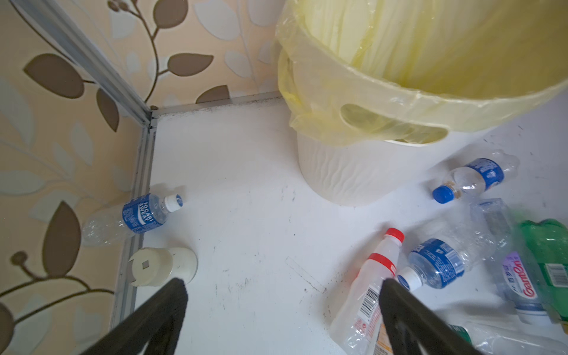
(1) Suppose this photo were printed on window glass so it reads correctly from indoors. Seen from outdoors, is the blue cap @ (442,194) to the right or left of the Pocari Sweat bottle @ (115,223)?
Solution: Left
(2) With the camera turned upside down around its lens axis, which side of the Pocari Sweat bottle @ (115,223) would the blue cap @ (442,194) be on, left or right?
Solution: Left
